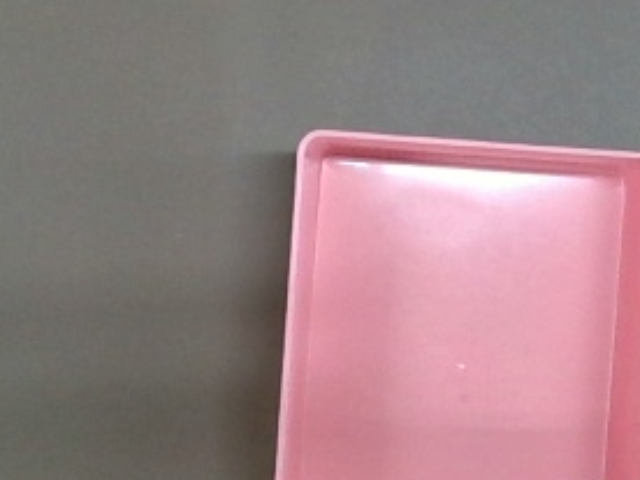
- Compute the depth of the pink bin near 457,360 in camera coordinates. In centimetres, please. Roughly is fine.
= 65
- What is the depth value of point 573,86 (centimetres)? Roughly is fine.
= 63
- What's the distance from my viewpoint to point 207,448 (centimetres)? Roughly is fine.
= 66
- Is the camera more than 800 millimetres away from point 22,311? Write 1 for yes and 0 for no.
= 0
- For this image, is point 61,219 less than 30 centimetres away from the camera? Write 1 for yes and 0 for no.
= 0
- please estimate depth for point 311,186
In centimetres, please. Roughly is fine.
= 61
